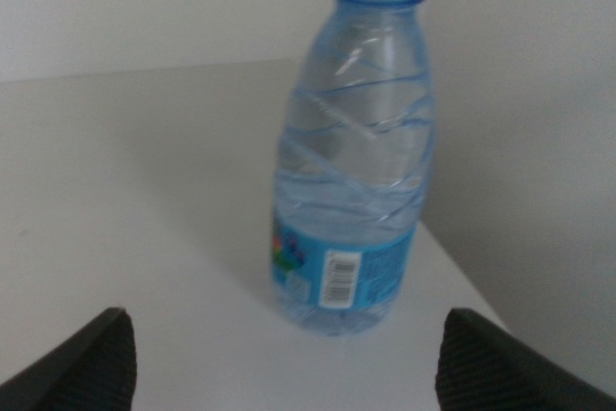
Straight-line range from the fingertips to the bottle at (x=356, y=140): 9.7 centimeters.
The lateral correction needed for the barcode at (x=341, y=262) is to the right.
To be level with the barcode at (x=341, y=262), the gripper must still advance 9.5 centimeters.
